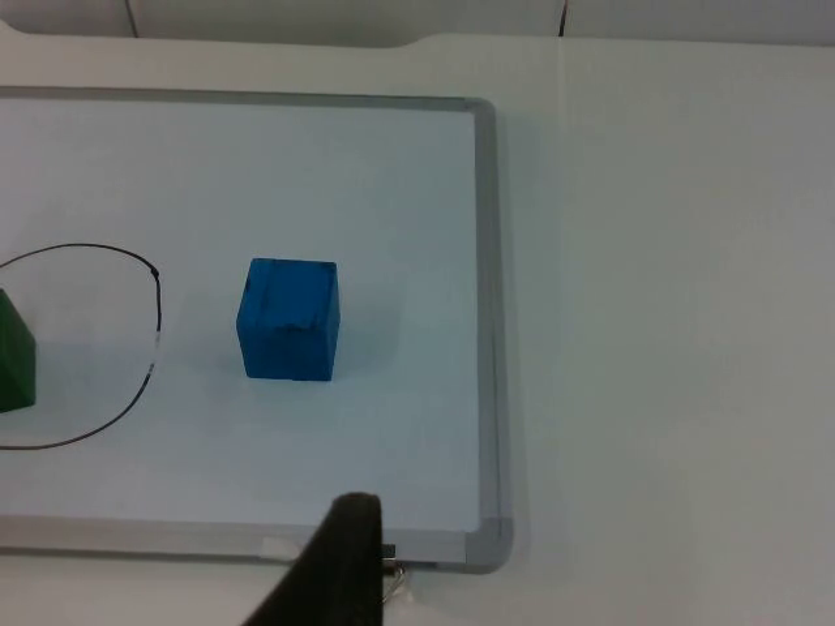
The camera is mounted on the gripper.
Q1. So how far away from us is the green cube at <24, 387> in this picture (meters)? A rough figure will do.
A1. Close to 0.44 meters.

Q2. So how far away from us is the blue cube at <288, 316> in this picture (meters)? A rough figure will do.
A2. Close to 0.43 meters.

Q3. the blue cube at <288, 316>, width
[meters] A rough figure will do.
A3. Roughly 0.06 meters.

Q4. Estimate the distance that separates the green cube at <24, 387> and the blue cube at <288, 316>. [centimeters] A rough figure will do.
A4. Roughly 15 centimeters in a straight line.

